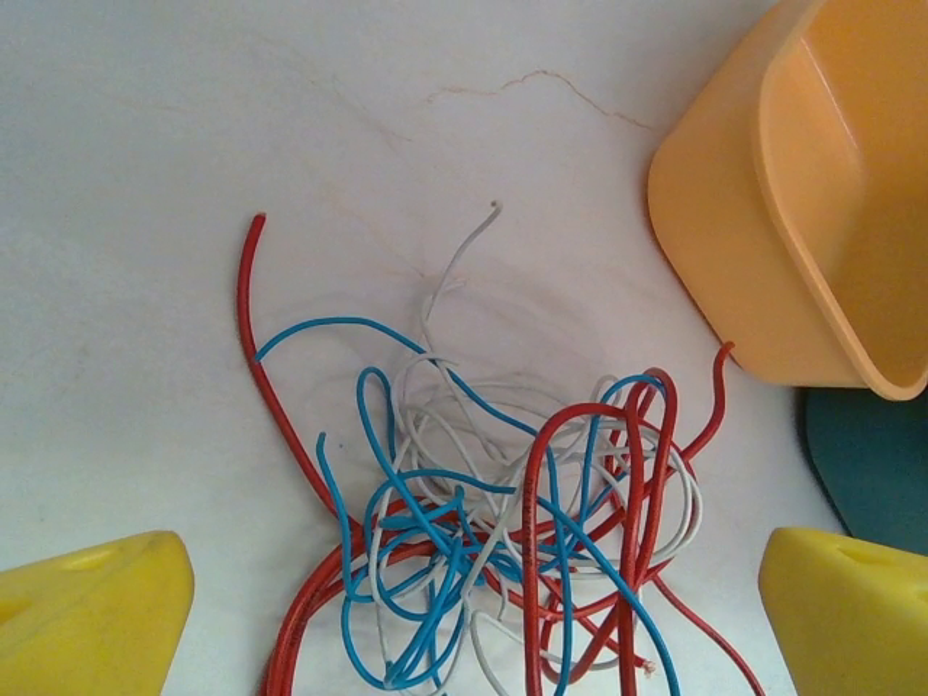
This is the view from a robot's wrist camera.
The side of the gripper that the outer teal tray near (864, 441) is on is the right.
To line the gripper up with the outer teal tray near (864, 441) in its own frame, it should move 0.192 metres to the right and 0.088 metres down.
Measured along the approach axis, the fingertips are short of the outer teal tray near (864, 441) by 0.159 metres.
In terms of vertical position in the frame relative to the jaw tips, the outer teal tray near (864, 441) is further up.
